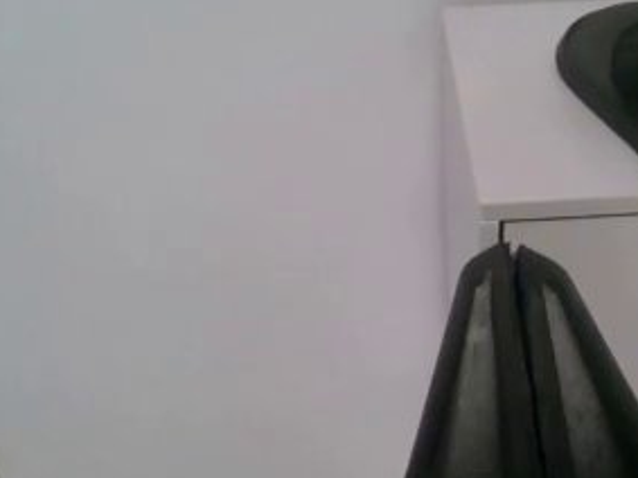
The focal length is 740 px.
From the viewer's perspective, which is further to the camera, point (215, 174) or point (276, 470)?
point (276, 470)

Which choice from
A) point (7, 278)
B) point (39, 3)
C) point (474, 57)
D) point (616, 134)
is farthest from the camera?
point (7, 278)

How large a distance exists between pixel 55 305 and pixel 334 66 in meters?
0.317

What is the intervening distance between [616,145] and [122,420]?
0.571 meters

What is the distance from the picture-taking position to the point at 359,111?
0.544 meters

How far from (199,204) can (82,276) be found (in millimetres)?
123

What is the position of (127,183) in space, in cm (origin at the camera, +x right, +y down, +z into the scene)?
(-13.9, -4.0, 58.8)

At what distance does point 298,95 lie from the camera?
0.542 meters

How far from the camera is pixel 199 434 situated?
0.744 m

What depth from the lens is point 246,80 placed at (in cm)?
53.7

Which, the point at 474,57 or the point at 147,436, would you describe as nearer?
the point at 474,57

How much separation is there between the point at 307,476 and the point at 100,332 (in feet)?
0.880

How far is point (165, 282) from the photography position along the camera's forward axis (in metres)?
0.639

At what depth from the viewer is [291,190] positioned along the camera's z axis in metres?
0.583

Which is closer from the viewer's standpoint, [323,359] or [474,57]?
[474,57]

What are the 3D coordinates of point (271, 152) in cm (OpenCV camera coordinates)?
(-3.2, -6.3, 56.7)

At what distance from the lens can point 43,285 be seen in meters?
0.646

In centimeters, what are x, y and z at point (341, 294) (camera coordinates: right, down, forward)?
(2.1, 4.8, 63.4)

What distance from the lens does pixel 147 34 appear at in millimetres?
525

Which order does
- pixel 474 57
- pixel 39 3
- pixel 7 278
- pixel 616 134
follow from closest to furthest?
pixel 616 134
pixel 474 57
pixel 39 3
pixel 7 278

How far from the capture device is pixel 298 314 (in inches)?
25.59

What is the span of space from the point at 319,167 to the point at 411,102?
0.286 feet

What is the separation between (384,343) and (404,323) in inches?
1.17
